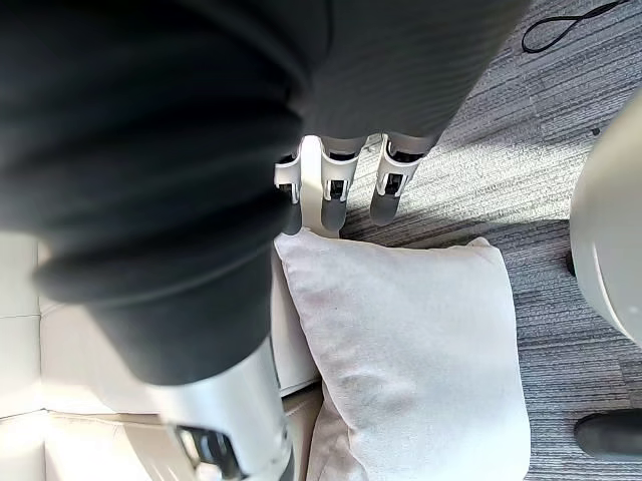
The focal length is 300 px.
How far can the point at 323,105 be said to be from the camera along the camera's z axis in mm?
73

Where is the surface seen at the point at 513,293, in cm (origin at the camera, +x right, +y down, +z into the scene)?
(33.9, 6.9, 51.2)

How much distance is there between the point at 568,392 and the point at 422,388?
31.9cm

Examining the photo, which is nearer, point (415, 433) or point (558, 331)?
point (415, 433)

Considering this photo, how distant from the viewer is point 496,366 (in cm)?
40.3

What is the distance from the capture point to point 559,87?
0.49 m

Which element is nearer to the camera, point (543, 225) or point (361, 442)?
point (361, 442)

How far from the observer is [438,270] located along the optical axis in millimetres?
410

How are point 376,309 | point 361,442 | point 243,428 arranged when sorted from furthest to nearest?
point 376,309 > point 361,442 > point 243,428

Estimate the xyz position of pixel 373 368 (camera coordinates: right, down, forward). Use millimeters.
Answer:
(63, 119, 311)

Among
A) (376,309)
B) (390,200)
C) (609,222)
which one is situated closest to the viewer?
(390,200)

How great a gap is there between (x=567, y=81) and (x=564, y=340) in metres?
0.41

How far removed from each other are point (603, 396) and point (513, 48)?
0.58 meters

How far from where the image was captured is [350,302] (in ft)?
1.14

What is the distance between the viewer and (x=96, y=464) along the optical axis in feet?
1.35

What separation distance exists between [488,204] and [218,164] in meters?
0.59

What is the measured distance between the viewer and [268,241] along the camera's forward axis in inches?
2.49

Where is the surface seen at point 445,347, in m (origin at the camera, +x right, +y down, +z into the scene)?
(0.157, 0.112, 0.356)

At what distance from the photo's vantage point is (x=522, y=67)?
516 millimetres

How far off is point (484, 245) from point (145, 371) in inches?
22.21

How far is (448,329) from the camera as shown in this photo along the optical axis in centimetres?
36.8

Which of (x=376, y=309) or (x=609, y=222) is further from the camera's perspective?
(x=376, y=309)

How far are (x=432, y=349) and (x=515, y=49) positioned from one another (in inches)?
21.30
